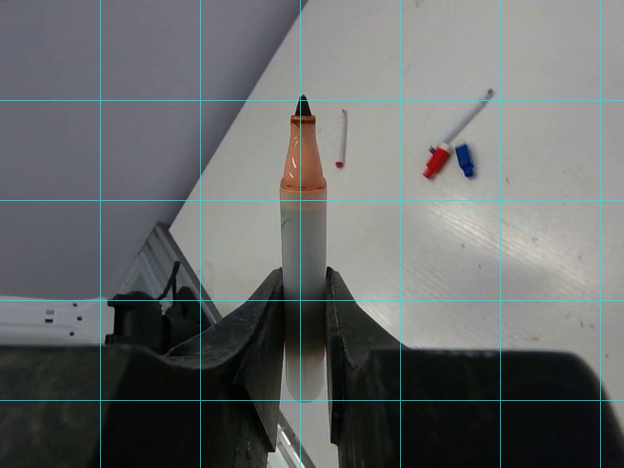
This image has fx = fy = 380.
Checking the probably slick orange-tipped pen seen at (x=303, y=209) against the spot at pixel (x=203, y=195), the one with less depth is the probably slick orange-tipped pen seen at (x=303, y=209).
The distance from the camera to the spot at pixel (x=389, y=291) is 41.4 centimeters.
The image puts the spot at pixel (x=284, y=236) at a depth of 12.1 centimeters.
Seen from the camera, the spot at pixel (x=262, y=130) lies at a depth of 64.7 centimeters.
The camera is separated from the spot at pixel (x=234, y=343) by 7.9 centimeters.
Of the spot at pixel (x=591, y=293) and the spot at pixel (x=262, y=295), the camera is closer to the spot at pixel (x=262, y=295).
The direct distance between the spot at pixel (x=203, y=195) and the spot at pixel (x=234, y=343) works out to 66.3 centimeters.
